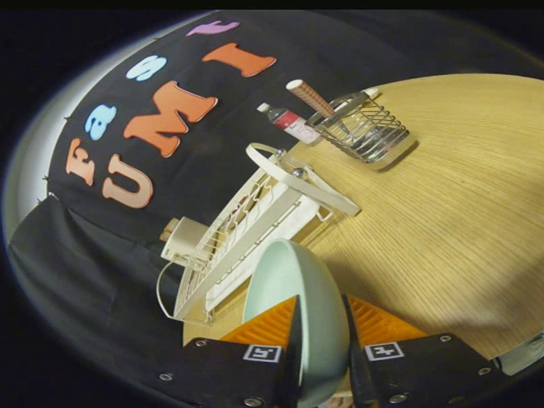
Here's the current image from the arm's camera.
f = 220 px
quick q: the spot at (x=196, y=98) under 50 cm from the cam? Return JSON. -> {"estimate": false}
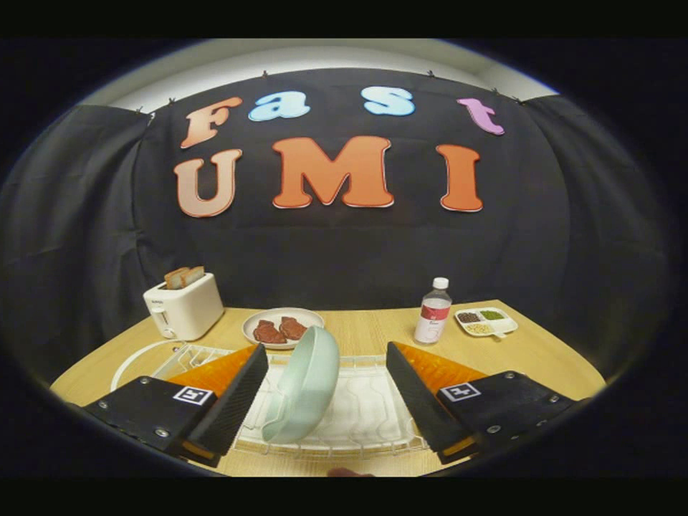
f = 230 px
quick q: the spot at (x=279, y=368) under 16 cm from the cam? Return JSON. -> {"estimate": false}
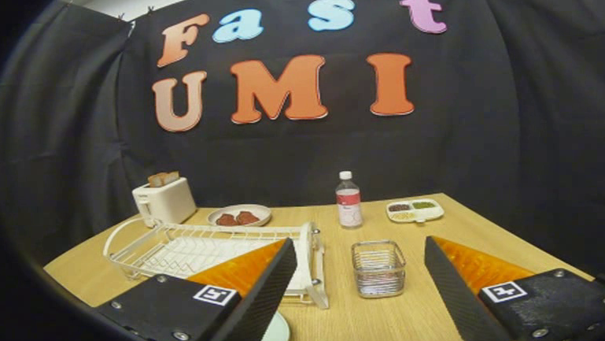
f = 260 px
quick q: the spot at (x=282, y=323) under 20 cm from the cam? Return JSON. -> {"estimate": false}
